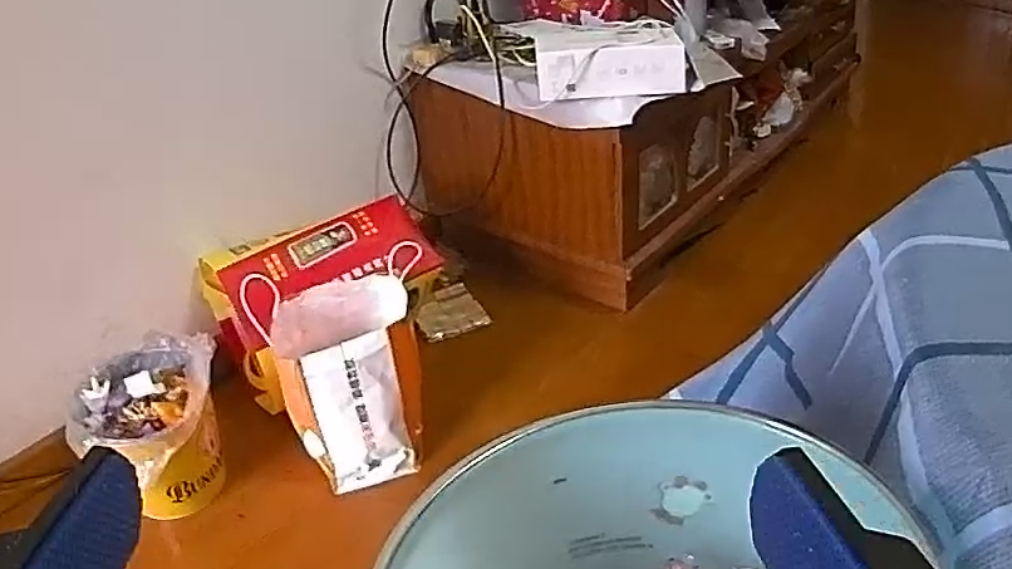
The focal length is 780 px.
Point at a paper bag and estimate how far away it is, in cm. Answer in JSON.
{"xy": [349, 371], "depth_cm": 100.7}
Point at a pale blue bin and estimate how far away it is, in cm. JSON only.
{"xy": [579, 506], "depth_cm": 35.6}
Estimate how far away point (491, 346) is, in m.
1.355
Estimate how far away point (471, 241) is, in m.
1.577
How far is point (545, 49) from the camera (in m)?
1.184
